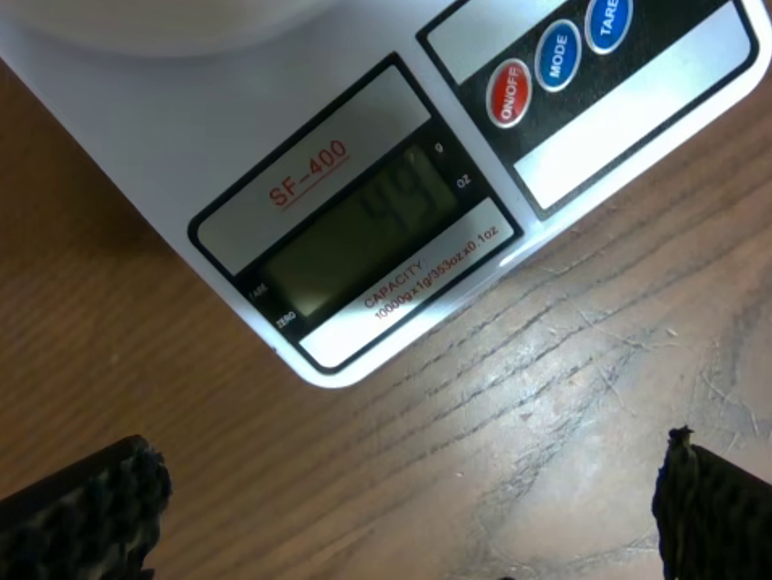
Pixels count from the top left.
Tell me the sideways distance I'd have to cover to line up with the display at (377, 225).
Left by 0.009m.
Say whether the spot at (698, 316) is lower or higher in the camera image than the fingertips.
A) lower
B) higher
B) higher
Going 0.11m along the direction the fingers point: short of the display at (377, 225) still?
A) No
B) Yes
A) No
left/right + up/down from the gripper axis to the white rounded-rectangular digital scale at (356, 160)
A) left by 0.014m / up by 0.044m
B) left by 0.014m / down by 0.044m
A) left by 0.014m / up by 0.044m
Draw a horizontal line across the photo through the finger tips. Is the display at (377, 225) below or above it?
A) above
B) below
A) above
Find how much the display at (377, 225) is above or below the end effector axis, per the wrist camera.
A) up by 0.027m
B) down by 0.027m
A) up by 0.027m
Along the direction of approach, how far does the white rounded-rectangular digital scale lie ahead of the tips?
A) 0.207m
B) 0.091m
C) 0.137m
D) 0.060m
D) 0.060m
